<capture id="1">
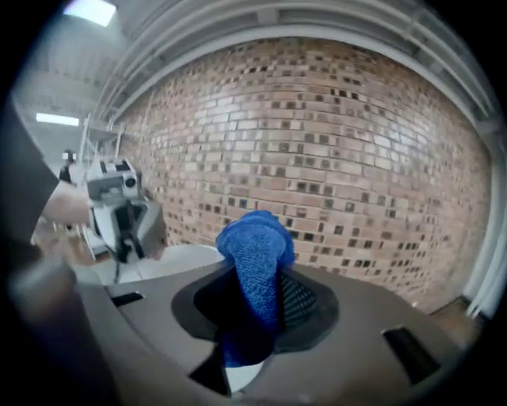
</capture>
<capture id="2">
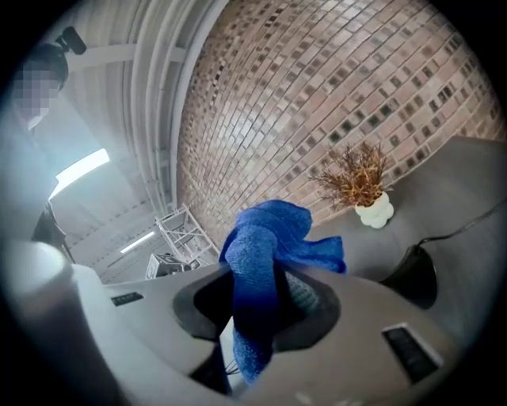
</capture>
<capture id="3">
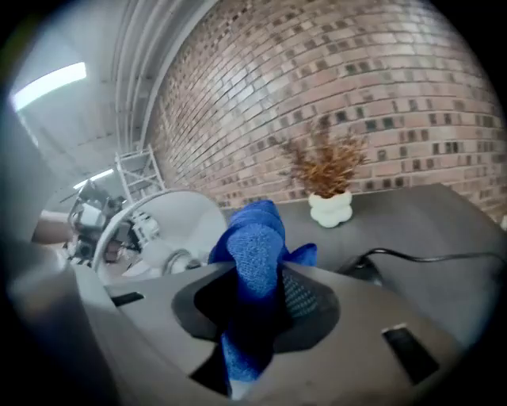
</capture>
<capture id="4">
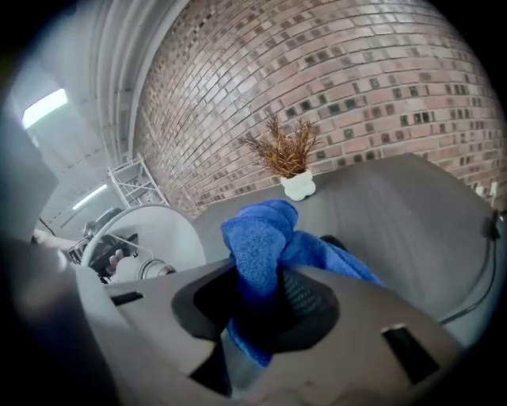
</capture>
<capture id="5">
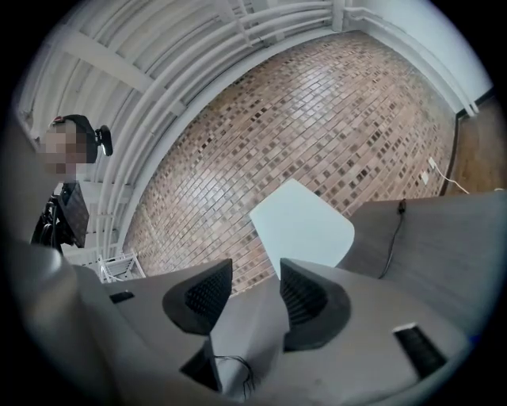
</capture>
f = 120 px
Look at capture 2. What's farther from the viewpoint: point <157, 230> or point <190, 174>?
Point <157, 230>
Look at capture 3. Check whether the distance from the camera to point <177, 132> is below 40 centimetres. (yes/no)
No
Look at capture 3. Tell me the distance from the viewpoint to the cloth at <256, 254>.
About 8.9 centimetres
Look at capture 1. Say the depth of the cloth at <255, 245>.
About 8.9 centimetres
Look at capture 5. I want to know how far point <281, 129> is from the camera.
About 84.0 centimetres
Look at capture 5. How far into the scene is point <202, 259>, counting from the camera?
About 105.0 centimetres
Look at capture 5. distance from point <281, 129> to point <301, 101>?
About 33.0 centimetres
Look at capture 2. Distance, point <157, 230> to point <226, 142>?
About 418.7 centimetres
